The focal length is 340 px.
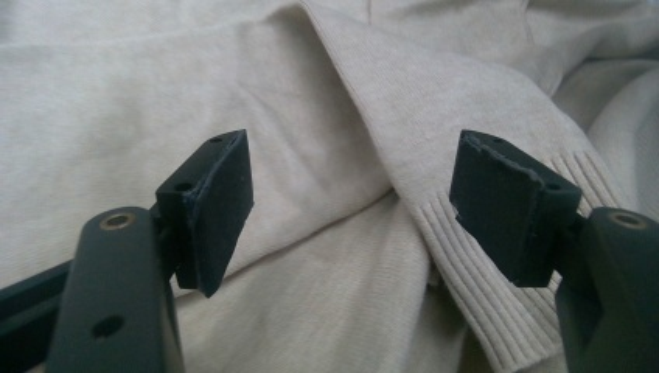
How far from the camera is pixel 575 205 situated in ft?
0.244

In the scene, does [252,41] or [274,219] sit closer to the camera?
[274,219]

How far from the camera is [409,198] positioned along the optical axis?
0.137 metres

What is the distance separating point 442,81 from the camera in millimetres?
167

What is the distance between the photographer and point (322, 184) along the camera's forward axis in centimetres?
16.2

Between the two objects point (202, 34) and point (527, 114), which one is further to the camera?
point (202, 34)

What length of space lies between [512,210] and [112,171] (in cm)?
16.1

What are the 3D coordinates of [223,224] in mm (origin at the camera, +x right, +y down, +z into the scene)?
(-29, 10, 90)

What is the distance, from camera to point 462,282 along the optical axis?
12.3 cm

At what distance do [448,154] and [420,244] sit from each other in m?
0.042

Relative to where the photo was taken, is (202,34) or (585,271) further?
(202,34)

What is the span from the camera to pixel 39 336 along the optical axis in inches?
2.51

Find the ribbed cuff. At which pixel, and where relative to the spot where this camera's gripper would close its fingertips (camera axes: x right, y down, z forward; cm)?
(481, 303), offset (4.9, 4.6, 1.0)

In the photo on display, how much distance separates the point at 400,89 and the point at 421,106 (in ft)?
0.045

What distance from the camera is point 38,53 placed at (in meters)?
0.179

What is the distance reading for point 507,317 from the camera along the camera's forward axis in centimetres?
11.4

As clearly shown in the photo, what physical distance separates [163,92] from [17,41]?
0.281 feet

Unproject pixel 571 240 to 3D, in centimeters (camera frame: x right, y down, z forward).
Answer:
(5.3, 1.2, 7.4)
